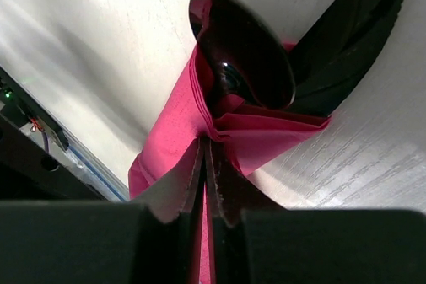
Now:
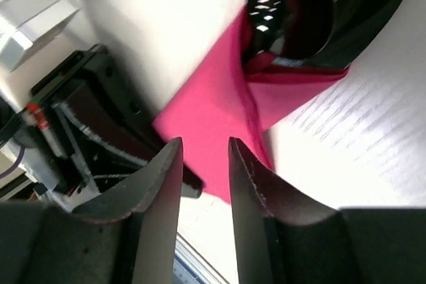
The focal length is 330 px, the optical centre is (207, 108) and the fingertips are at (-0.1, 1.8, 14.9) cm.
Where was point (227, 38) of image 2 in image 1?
[187, 77]
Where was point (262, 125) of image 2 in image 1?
[242, 170]
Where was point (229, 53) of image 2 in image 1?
[193, 93]
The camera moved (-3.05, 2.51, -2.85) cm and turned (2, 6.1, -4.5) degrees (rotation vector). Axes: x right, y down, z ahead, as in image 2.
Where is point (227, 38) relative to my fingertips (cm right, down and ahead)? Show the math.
Same point in image 1: (187, 77)
Lens distortion: small
Corrected for the turn = (187, 77) rotated by (-2, -6.1, 4.5) degrees = (154, 85)
Disparity in x = 154 - 227 = -73 px
Pixels from centre = 154 - 207 = -53 px
Depth = (focal length * move right - pixels from centre * move ahead) / disparity = (330 * (-3.05) - (-53) * (-2.85)) / (-73) = (-1006.5 - 151.05) / (-73) = -1157.55 / (-73) = 15.9 cm
Right of the camera = (x - centre x) * depth / focal length = (227 - 207) * 15.9 / 330 = 1.0 cm
Down from the camera = (y - centre y) * depth / focal length = (38 - 108) * 15.9 / 330 = -3.4 cm
From the fingertips = (right, down, depth) - fingertips = (1.0, -3.4, 15.9) - (-0.1, 1.8, 14.9) = (1.1, -5.2, 1.0) cm
Would closing now pinch that exact spot? no
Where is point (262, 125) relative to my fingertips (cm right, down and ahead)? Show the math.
Same point in image 1: (242, 170)
Lens distortion: small
Corrected for the turn = (242, 170) rotated by (-2, -6.1, 4.5) degrees = (201, 183)
Disparity in x = 201 - 262 = -61 px
Pixels from centre = 201 - 207 = -6 px
Depth = (focal length * move right - pixels from centre * move ahead) / disparity = (330 * (-3.05) - (-6) * (-2.85)) / (-61) = (-1006.5 - 17.1) / (-61) = -1023.6 / (-61) = 16.8 cm
Right of the camera = (x - centre x) * depth / focal length = (262 - 207) * 16.8 / 330 = 2.8 cm
Down from the camera = (y - centre y) * depth / focal length = (125 - 108) * 16.8 / 330 = 0.9 cm
From the fingertips = (right, down, depth) - fingertips = (2.8, 0.9, 16.8) - (-0.1, 1.8, 14.9) = (2.9, -0.9, 1.9) cm
Would closing now pinch that exact spot? no
